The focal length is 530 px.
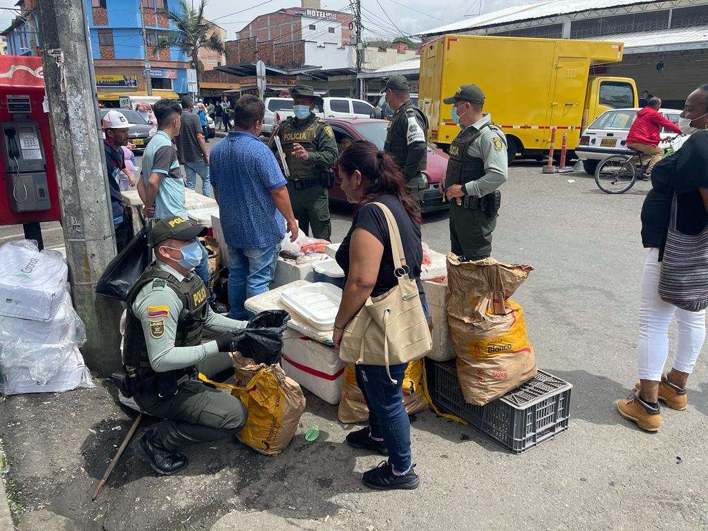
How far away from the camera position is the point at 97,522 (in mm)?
2621

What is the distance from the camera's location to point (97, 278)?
3758 millimetres

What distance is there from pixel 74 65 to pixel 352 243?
239 centimetres

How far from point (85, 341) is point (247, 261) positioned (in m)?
1.30

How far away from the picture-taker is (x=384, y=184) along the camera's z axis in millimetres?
2520

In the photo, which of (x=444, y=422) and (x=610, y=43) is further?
(x=610, y=43)

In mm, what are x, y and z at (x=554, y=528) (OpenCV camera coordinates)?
(928, 1219, 2439)

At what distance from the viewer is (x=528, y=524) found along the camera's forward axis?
8.09 ft

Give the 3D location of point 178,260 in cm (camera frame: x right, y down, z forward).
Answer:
(-92, -3, 275)

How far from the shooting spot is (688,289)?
302 cm

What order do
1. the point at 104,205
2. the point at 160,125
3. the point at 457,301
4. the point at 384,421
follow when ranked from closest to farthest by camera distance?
1. the point at 384,421
2. the point at 457,301
3. the point at 104,205
4. the point at 160,125

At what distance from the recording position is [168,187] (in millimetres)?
4367

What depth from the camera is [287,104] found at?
20797mm

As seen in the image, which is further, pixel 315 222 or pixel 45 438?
pixel 315 222

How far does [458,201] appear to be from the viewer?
410 centimetres

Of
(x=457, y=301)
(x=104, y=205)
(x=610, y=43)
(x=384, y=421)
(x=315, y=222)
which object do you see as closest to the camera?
(x=384, y=421)

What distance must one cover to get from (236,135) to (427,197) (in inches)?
188

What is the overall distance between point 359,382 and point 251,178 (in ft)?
6.26

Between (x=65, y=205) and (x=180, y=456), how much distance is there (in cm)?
193

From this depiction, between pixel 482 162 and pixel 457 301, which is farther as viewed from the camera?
pixel 482 162

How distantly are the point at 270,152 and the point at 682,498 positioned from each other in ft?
10.9

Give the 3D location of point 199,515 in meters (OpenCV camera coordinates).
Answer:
(-0.76, 1.22, 2.58)

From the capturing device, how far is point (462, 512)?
255cm
